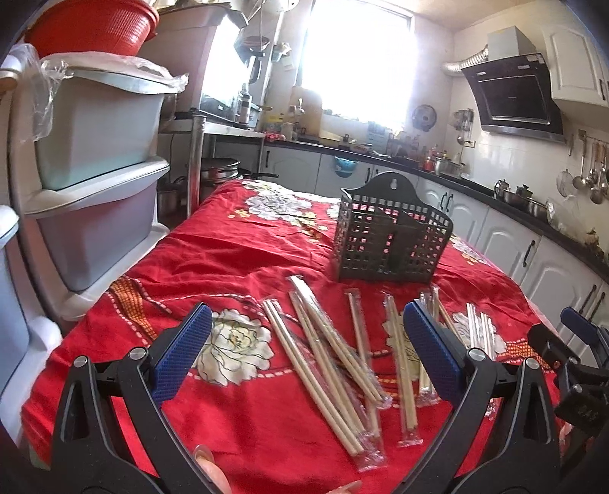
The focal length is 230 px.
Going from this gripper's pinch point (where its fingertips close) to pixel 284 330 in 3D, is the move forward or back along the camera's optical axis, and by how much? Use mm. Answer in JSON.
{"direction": "forward", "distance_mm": 93}

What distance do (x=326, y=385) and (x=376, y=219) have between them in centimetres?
21.5

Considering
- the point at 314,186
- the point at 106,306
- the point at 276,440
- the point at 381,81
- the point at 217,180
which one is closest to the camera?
the point at 276,440

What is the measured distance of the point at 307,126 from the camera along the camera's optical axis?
196.9 centimetres

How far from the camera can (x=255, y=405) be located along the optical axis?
0.144m

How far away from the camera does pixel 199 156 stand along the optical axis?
48.2 cm

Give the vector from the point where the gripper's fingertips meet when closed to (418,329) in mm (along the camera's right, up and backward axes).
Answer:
(51, -4, 40)

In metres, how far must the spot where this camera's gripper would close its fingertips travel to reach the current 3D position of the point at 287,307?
0.143

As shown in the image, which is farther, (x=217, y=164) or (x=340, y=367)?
(x=217, y=164)

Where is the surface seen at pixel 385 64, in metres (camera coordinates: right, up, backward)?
(0.839, 1.841, -1.792)

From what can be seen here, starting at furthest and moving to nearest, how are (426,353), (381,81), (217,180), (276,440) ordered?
(381,81), (217,180), (276,440), (426,353)

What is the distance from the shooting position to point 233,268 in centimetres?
32.0

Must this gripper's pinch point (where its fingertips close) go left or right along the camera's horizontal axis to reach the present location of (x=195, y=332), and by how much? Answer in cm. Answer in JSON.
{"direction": "left", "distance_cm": 4.7}

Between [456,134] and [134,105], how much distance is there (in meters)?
2.551

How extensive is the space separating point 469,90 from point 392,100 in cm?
86.2

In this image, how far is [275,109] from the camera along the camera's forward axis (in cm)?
188.3

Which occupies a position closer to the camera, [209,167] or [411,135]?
[209,167]

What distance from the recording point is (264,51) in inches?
55.70

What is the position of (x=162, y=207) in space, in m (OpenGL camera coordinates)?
(-0.534, 0.134, -0.765)

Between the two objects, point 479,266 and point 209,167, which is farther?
point 209,167

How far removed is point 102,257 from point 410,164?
7.271 feet

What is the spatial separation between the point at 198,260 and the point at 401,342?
0.283 meters

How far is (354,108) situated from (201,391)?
94.99 inches

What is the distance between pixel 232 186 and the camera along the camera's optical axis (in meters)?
0.641

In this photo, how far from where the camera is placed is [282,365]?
188mm

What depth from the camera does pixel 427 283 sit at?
1.154 feet

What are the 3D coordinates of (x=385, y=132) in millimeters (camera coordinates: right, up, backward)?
(794, 1083, -2025)
